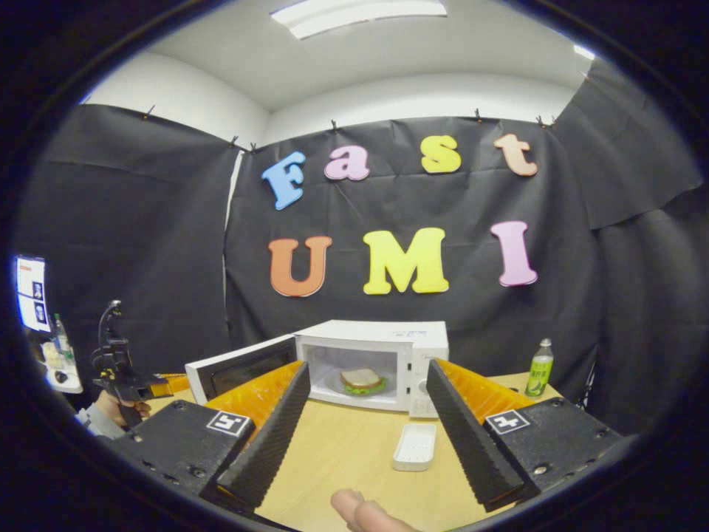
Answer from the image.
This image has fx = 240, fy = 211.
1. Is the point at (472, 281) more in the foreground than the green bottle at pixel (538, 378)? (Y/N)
N
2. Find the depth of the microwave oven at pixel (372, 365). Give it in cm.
76.9 centimeters from the camera.
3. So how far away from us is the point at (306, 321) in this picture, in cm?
Around 103.6 centimeters.
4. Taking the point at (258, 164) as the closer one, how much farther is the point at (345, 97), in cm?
44.6 centimeters more distance.
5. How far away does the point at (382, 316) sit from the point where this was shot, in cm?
I'd say 97.6 centimeters.
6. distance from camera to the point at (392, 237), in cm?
About 103.4 centimeters from the camera.
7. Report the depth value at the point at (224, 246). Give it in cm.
Its depth is about 109.5 centimeters.
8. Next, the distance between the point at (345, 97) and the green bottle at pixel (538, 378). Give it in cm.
Roughly 247.9 centimeters in a straight line.
